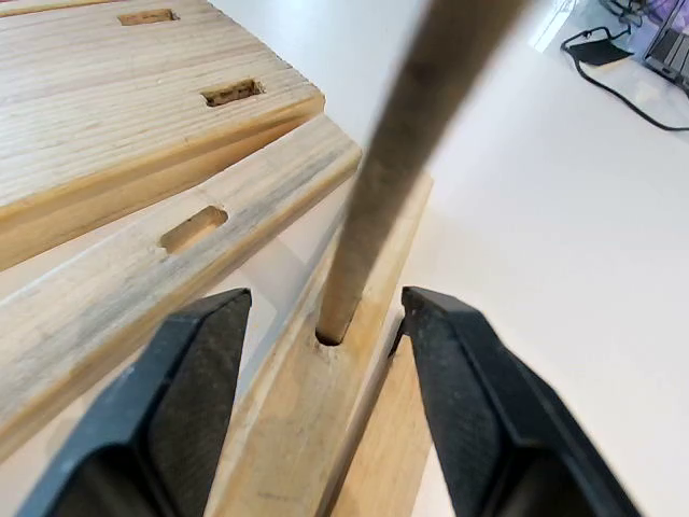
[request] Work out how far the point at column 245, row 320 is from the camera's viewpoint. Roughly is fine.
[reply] 97 millimeters
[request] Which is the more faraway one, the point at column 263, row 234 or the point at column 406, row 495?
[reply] the point at column 263, row 234
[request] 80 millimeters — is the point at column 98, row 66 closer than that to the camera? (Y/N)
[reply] N
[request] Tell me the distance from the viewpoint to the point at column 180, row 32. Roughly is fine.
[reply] 193 millimeters
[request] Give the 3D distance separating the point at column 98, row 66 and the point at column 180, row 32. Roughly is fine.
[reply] 59 millimeters
